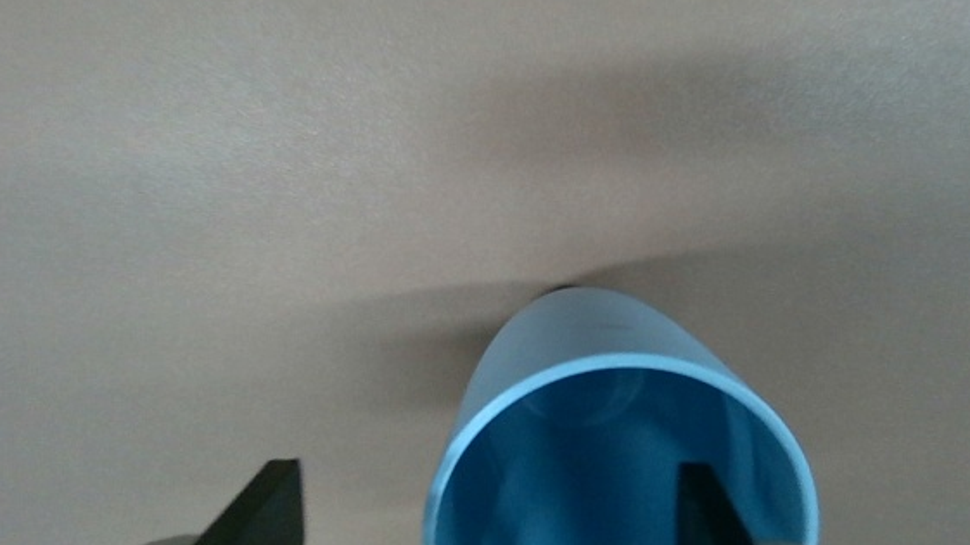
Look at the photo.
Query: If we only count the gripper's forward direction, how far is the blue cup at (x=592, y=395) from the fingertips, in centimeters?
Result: 6.2 centimeters.
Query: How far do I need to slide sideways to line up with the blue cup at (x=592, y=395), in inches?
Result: Right 1.2 inches.
